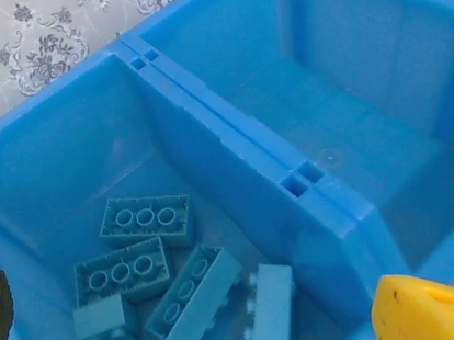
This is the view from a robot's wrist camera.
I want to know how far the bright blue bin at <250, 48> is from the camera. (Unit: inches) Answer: 14.7 inches
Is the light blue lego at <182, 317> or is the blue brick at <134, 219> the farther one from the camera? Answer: the blue brick
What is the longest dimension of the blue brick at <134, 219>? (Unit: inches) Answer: 2.6 inches
